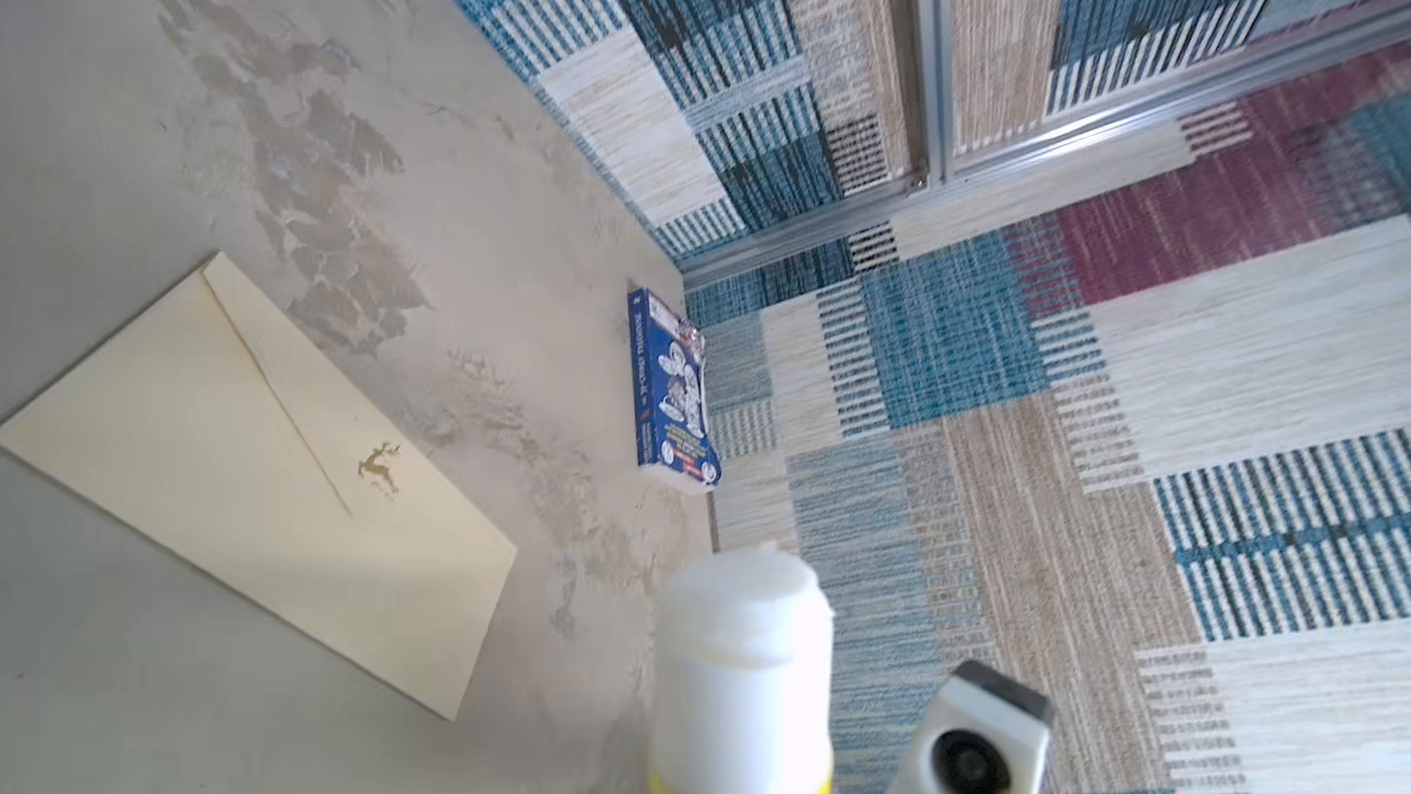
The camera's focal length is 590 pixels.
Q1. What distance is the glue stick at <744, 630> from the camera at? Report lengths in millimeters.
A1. around 71 millimetres

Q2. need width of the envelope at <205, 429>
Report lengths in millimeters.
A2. around 107 millimetres

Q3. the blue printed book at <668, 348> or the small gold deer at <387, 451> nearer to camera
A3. the small gold deer

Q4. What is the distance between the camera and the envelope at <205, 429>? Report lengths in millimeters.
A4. around 245 millimetres

